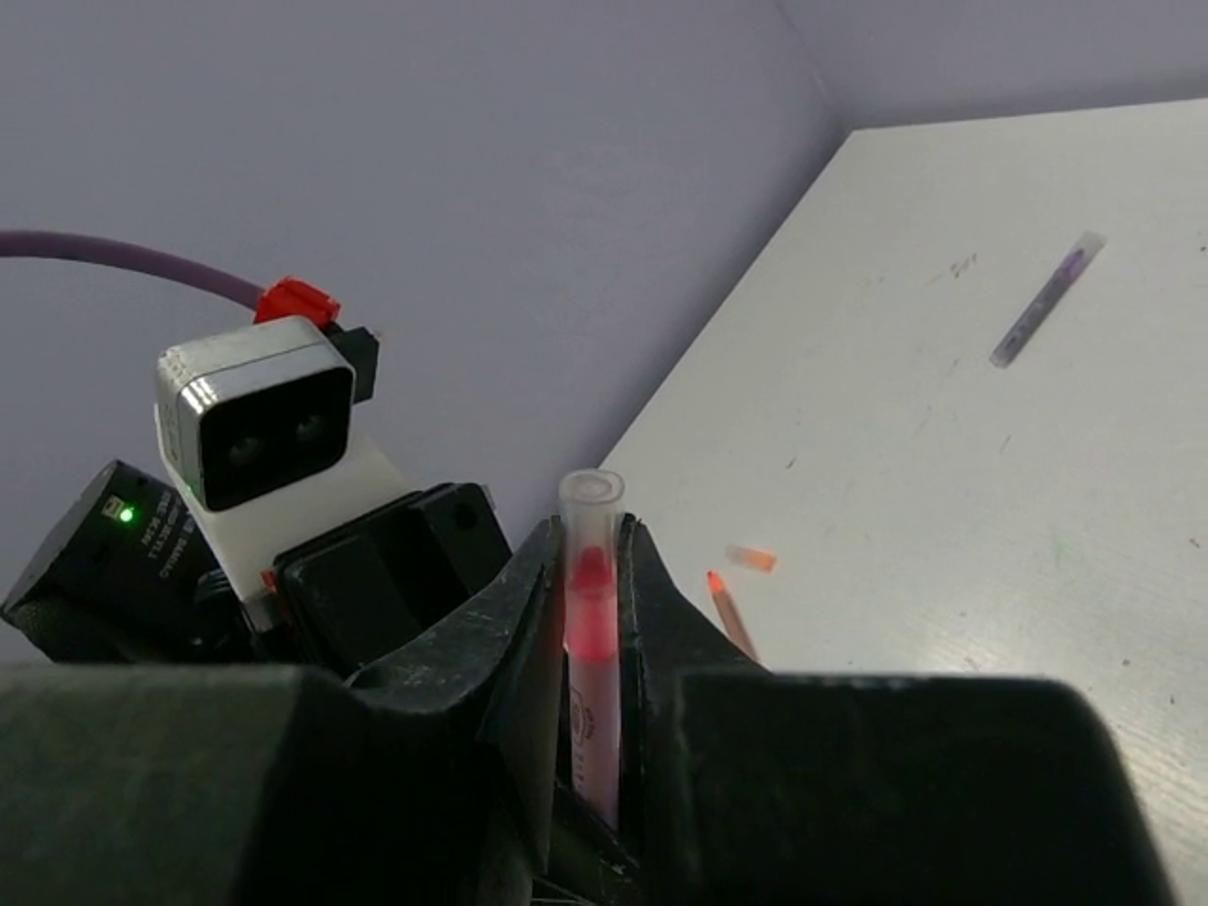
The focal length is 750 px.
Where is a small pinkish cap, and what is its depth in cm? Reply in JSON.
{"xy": [752, 559], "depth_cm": 58.2}
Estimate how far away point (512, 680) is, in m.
0.08
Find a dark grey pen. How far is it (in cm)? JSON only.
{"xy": [1044, 302], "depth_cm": 53.7}
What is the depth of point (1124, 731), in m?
0.37
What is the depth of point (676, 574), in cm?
62.6
